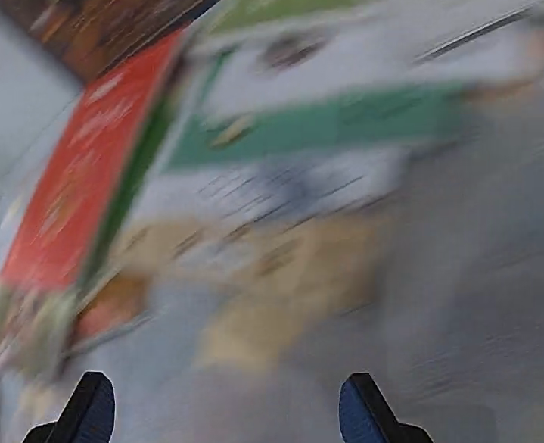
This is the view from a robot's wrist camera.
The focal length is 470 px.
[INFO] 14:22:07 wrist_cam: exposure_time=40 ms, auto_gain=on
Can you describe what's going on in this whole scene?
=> The view is heavily motion-blurred and tilted, showing a red item on the left and overlapping printed pieces in green, white and tan. They seem to rest on a grey surface, and a brown area shows in the top left corner. Two dark gripper tips poke in from the bottom, and no text is readable.
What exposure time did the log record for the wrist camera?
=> 40 ms
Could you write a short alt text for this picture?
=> A blurry close-up of colorful, flat printed items lying on a grey surface, with two dark gripper tips at the bottom edge.
Work out which of the red book at pixel [80, 179] and the surface at [525, 310] is closer to the camera.
=> the surface at [525, 310]
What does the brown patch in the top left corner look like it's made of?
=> It looks like it could be wood, though the blur makes it hard to be sure.
Of the two, the surface at [428, 282] and the surface at [204, 10], which one is farther back?
=> the surface at [204, 10]
